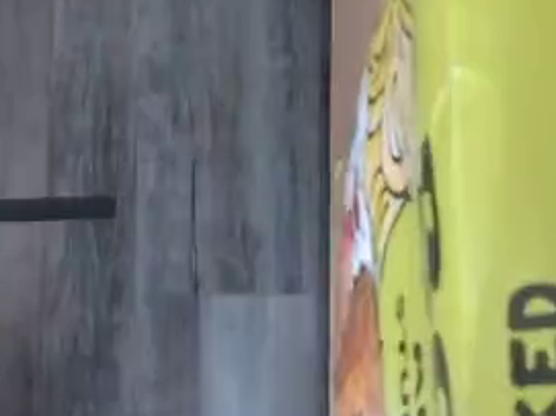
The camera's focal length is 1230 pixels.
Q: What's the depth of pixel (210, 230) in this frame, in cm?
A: 101.8 centimetres.
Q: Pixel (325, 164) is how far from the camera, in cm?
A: 103.3 centimetres.
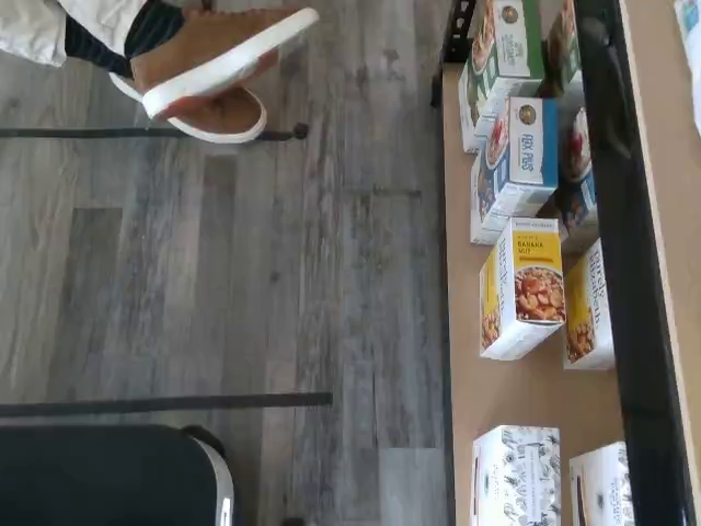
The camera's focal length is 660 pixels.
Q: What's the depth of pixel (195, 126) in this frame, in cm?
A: 112.0 centimetres.
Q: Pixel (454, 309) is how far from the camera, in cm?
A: 98.0 centimetres.
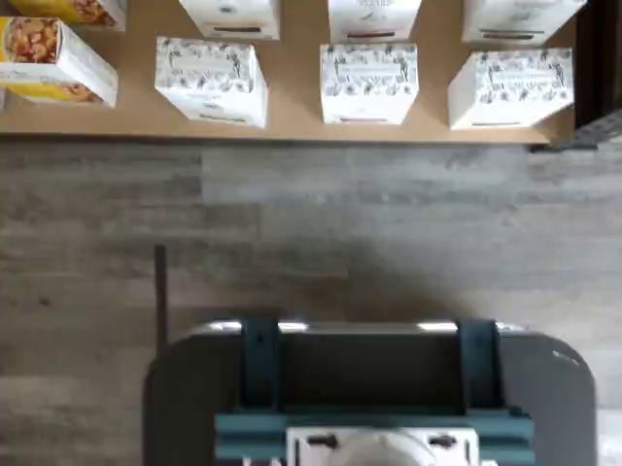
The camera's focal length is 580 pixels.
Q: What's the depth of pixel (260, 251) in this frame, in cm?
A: 99.4 centimetres.
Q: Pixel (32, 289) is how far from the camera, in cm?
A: 100.6 centimetres.
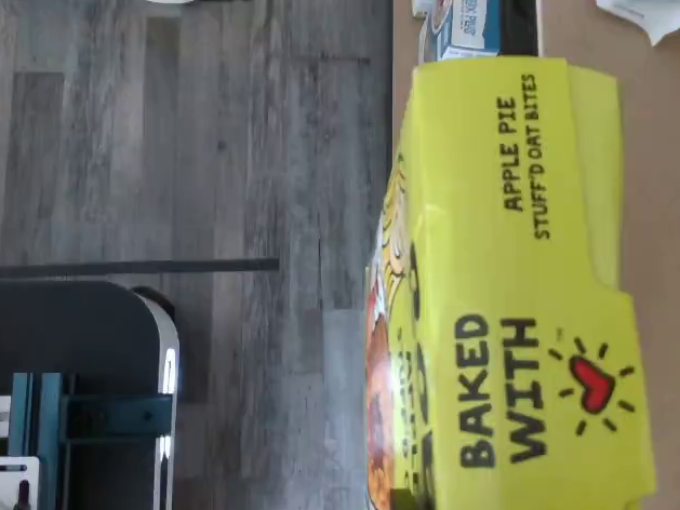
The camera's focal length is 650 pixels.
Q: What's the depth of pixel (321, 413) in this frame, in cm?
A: 98.4 centimetres.
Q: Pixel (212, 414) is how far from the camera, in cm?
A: 98.0 centimetres.
